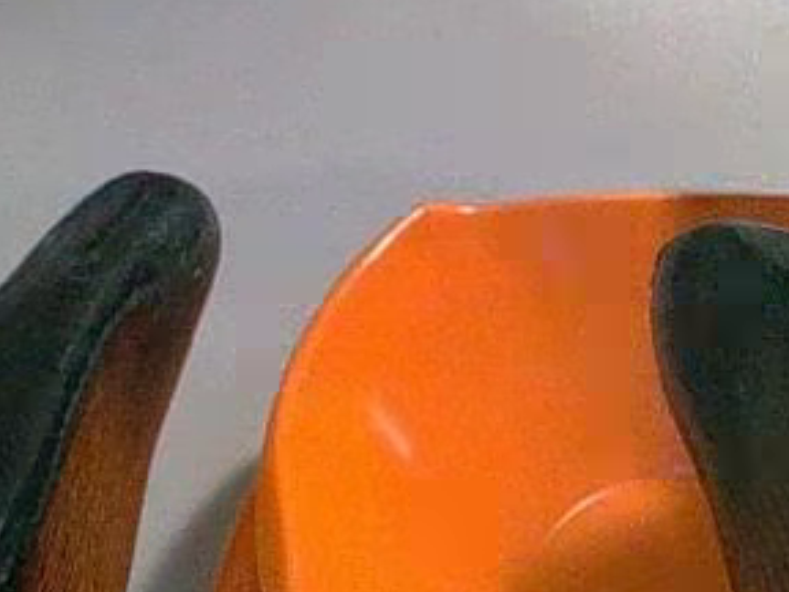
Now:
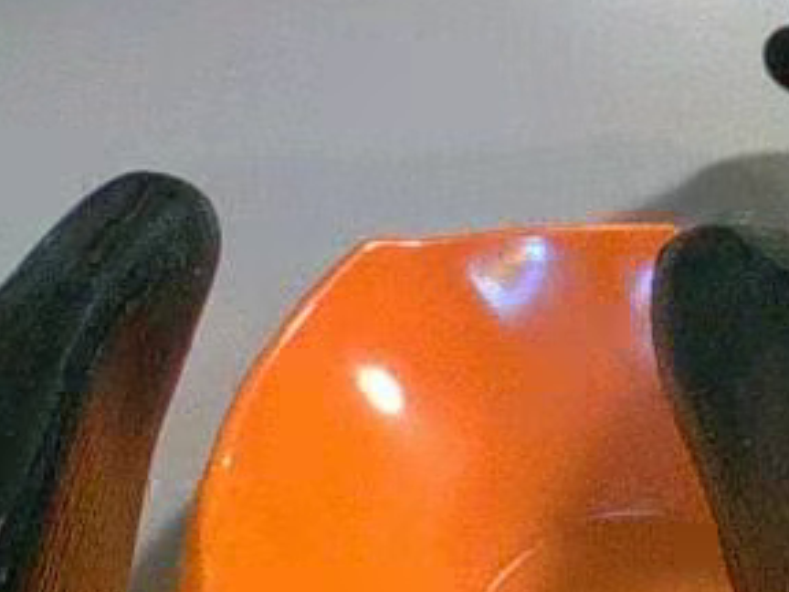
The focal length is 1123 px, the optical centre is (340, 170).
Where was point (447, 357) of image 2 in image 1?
[495, 318]
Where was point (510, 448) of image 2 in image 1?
[557, 406]
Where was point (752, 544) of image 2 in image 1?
on the gripper
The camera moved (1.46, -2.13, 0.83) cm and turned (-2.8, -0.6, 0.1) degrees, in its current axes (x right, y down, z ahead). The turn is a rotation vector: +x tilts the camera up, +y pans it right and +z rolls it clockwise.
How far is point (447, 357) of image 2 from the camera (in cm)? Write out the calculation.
Same point in image 1: (495, 318)
Lens distortion: small
With the camera's turn undone = (495, 318) rotated by (2.8, 0.6, -0.1) degrees = (506, 262)
Disparity in y = 262 − 357 = -95 px
Pixels from centre = 262 − 170 = 92 px
Depth = (focal length × move down − pixels from centre × move ahead) / disparity = (1123 × (-2.13) − 92 × 0.83) / (-95) = (-2391.99 − 76.36) / (-95) = -2468.35 / (-95) = 26.0 cm
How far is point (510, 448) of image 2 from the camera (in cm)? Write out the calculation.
Same point in image 1: (557, 406)
Lens distortion: small
With the camera's turn undone = (557, 406) rotated by (2.8, 0.6, -0.1) degrees = (568, 349)
Disparity in y = 349 − 448 = -99 px
Pixels from centre = 349 − 170 = 179 px
Depth = (focal length × move down − pixels from centre × move ahead) / disparity = (1123 × (-2.13) − 179 × 0.83) / (-99) = (-2391.99 − 148.57) / (-99) = -2540.56 / (-99) = 25.7 cm
